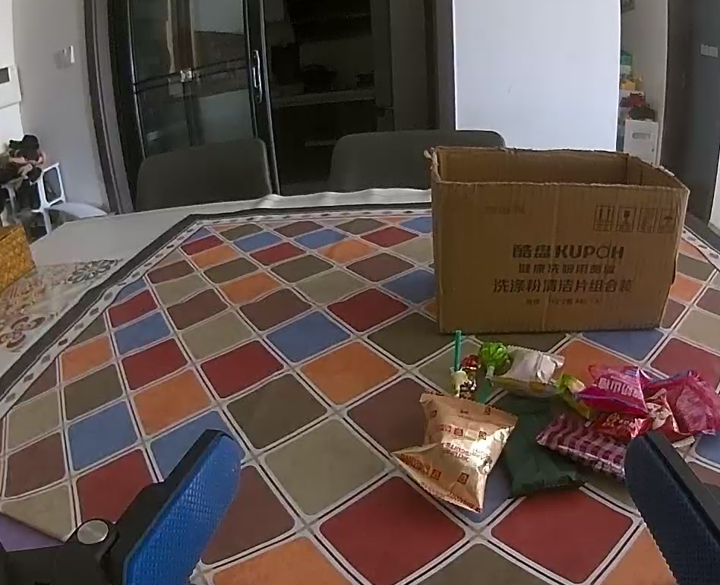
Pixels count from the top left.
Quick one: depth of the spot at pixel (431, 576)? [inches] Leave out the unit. 8.7
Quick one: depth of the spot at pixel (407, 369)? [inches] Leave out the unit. 15.8
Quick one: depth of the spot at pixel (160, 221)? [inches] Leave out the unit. 36.8
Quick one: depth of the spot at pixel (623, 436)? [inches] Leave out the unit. 10.8
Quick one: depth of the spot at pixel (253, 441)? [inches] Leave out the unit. 13.4
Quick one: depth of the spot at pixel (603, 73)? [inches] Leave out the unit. 53.3
